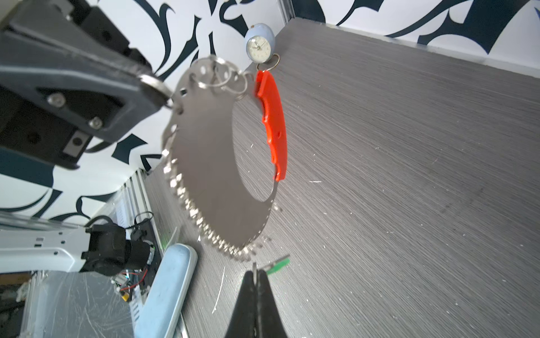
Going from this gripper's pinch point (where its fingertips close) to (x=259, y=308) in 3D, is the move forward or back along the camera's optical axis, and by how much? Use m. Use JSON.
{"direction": "back", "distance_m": 0.028}

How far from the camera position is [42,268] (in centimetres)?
33.3

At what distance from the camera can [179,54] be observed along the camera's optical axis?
556 mm

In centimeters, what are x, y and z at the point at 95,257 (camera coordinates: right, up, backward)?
(-31.2, -15.4, -36.4)

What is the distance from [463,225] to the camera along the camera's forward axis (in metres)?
0.259

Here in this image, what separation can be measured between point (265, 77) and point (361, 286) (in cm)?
30.4

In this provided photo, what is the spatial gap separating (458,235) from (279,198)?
26.9 centimetres

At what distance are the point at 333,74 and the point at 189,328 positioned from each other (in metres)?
0.606

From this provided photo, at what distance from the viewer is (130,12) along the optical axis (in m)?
0.453

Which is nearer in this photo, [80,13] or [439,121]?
[80,13]

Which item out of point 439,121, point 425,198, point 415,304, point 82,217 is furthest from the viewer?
point 82,217

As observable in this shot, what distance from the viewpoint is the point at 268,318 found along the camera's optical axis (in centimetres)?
6.1

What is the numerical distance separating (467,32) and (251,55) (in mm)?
458

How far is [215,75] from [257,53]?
0.507m

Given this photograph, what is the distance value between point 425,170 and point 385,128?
0.094 meters

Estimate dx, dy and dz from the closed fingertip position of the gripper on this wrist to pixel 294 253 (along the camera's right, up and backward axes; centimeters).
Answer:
(6.7, -8.9, -24.6)

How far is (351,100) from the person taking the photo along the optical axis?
409 millimetres

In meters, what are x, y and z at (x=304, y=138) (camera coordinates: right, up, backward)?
(0.104, 0.068, -0.425)

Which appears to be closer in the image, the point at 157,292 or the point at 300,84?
the point at 157,292

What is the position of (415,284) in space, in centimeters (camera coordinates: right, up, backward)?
(21.6, -14.4, -25.8)

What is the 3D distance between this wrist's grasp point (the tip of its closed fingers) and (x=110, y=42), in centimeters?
18.2

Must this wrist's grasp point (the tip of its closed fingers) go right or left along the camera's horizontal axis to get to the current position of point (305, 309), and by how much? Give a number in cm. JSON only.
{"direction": "right", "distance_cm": 7.8}

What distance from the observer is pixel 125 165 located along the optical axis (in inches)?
25.76

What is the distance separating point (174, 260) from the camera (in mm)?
401

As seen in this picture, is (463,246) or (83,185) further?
(83,185)

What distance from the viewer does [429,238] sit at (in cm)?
26.9

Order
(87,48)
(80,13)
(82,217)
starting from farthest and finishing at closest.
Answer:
(82,217), (80,13), (87,48)
